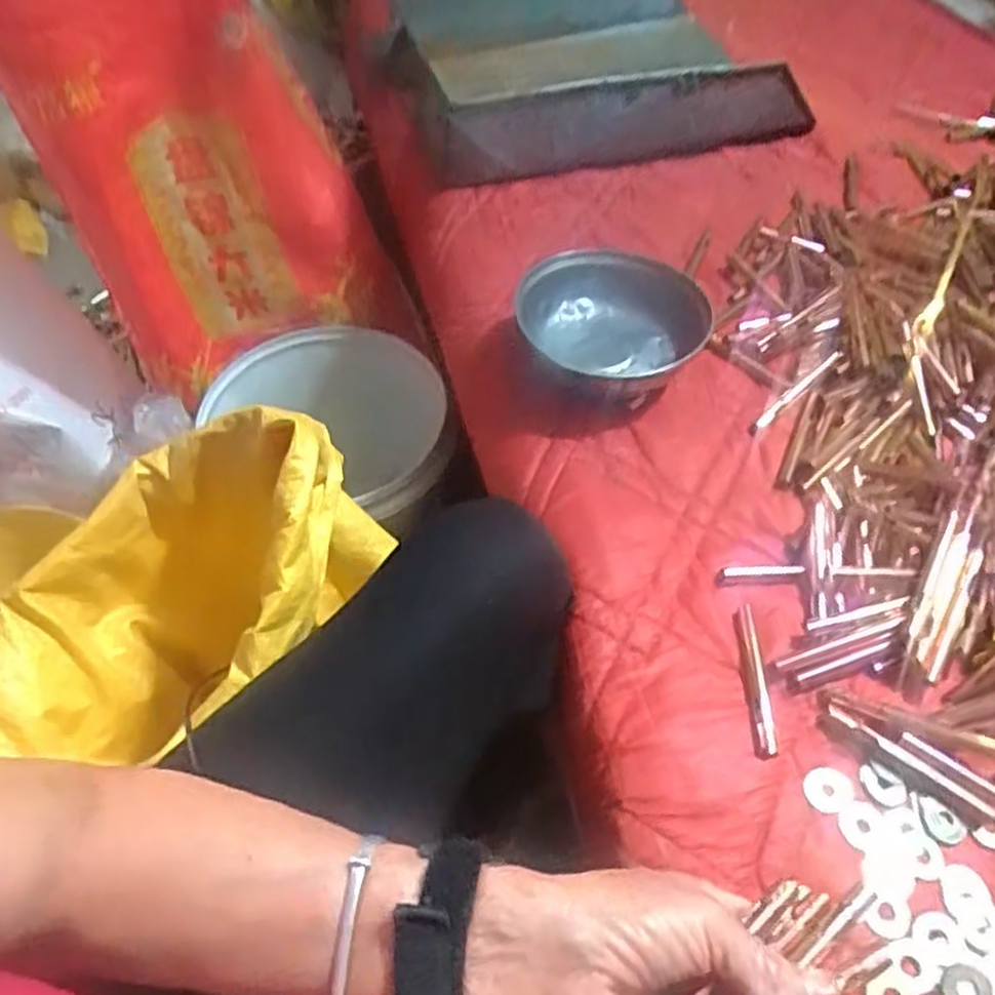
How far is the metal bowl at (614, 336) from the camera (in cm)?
58.6
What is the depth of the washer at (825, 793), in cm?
40.9
